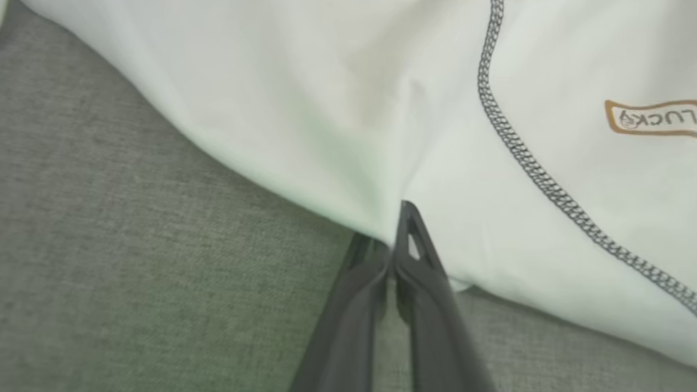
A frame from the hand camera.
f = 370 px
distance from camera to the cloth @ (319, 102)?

115 mm

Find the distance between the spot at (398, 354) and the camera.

105 mm

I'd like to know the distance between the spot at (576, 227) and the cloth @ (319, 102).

95 mm

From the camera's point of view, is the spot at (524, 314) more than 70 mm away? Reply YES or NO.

YES

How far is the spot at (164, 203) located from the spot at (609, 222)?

144 mm

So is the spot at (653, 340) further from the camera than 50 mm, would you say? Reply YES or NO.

YES

